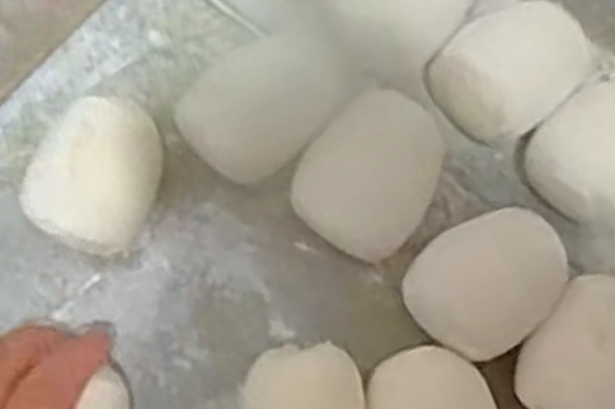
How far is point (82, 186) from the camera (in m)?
0.393
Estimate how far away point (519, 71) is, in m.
0.399
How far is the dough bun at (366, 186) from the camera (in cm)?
41.4
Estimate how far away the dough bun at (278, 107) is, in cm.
41.8
